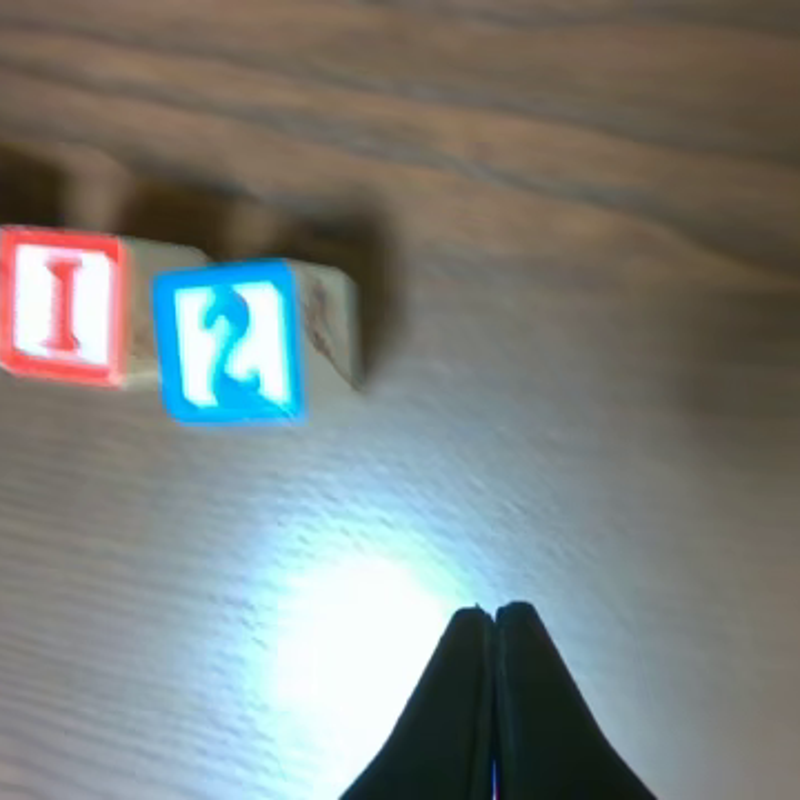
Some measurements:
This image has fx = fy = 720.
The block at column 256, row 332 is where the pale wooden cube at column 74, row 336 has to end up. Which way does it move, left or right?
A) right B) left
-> A
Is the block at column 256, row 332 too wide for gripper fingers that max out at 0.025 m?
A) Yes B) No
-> A
